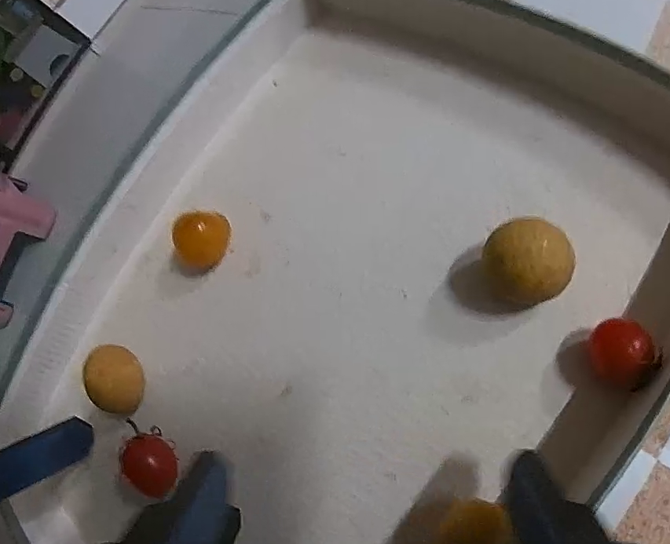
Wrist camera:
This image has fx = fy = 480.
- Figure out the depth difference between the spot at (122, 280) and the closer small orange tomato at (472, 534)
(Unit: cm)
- It's 10.3 cm deeper.
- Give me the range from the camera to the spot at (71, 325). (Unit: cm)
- Around 21.1 cm.
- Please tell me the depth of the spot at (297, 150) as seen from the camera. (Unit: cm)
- Close to 19.9 cm.
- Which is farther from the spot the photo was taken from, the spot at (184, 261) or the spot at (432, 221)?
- The farther one is the spot at (184, 261).
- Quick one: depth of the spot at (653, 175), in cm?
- 14.2 cm, roughly.
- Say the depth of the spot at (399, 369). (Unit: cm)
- 15.3 cm, roughly.
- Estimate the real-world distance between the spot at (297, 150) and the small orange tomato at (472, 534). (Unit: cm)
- ~15.8 cm
